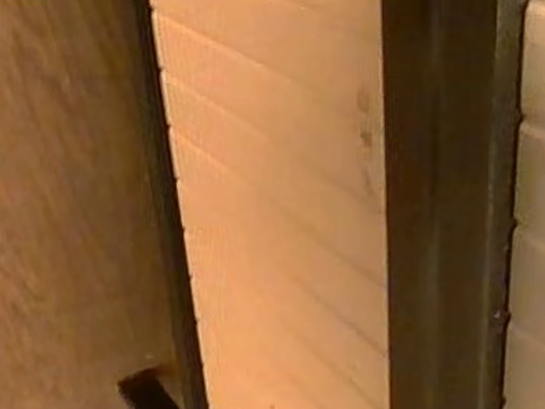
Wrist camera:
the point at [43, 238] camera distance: 44 cm.
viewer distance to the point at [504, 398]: 19 cm.
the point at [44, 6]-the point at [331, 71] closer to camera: The point at [331, 71].
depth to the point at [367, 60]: 20 cm.
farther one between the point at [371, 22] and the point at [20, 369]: The point at [20, 369].
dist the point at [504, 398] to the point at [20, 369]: 33 cm.
